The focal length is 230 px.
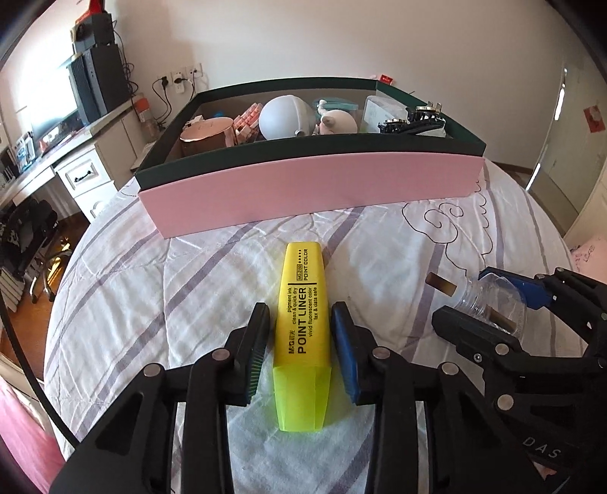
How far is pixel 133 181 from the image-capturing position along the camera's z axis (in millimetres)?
214

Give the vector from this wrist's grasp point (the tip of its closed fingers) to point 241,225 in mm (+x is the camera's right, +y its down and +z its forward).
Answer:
(-40, -52, 32)

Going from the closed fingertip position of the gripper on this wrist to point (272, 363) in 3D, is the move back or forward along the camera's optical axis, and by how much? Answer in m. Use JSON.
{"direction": "back", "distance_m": 0.029}

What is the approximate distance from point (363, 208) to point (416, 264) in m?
0.060

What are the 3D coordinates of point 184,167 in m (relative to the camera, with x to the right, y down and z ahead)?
(-0.068, -0.050, 0.123)

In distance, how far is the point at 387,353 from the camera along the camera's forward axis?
0.245 ft

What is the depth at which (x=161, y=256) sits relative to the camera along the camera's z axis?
0.476 ft

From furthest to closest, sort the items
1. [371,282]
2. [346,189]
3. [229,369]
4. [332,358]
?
1. [346,189]
2. [371,282]
3. [332,358]
4. [229,369]

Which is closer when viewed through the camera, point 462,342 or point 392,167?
point 462,342

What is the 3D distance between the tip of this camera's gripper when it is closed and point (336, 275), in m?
0.030

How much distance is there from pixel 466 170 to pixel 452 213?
0.042 meters

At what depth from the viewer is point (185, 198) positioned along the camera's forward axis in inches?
5.39

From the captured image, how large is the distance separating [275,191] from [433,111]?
0.382 feet

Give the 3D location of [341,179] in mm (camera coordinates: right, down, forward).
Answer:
(29, -47, 150)

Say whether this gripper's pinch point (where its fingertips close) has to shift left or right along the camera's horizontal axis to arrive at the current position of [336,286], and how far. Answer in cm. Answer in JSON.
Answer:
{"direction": "right", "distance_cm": 2.2}

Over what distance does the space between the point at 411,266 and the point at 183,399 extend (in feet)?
0.455

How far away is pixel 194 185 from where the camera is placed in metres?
0.132

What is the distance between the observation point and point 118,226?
0.541 feet

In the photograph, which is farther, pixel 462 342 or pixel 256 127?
pixel 256 127

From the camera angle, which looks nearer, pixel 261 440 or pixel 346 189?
pixel 261 440

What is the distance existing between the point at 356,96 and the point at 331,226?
0.896 feet

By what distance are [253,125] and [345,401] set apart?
230 millimetres

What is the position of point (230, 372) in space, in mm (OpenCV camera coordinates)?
(-23, 42, 70)

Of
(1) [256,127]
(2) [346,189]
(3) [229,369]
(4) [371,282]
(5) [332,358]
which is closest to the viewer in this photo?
(3) [229,369]

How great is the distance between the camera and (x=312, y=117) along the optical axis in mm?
158

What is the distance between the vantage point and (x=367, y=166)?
144 mm

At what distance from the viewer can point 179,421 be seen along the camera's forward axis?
79 mm
